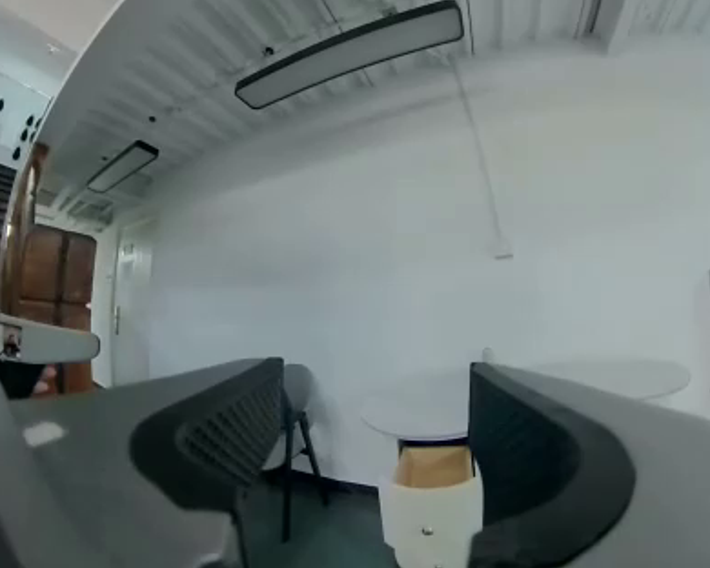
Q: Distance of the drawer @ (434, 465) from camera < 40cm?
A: no
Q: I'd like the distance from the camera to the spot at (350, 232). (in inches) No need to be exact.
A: 61in
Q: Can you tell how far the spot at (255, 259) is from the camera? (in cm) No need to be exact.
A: 182cm
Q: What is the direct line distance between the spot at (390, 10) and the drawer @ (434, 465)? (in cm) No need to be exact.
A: 199cm
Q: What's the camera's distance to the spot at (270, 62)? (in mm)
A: 1291mm
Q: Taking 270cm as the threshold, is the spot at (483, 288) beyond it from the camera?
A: no
